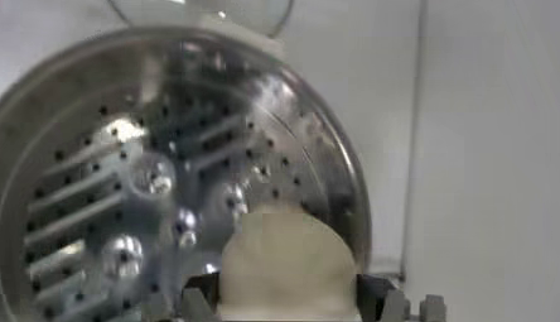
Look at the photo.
**Question:** How far is the held baozi seen at (283, 267) located from the perforated tray seen at (99, 241)? I need it in inches. Roughly is fine.
**Answer:** 8

**Question:** In terms of depth, which comes first from the camera: the held baozi seen at (283, 267) or the perforated tray seen at (99, 241)?
**Answer:** held baozi

**Question:** Distance, point (387, 68) to point (286, 13)? I need it in inches. Roughly is fine.
**Answer:** 7

**Question:** What's the range from the camera to point (4, 270)? I need it in inches. Roughly is fine.
**Answer:** 12

**Question:** Find the distance between point (387, 68) and the camera. I need it in inches. Roughly is fine.
**Answer:** 26

**Question:** depth from camera for point (10, 147)
I need it in inches. Roughly is fine.
**Answer:** 12

**Question:** Looking at this photo, what's the depth of point (110, 302)? I need it in inches. Roughly is fine.
**Answer:** 13

**Question:** i need the depth for point (347, 51)
I need it in inches. Roughly is fine.
**Answer:** 25

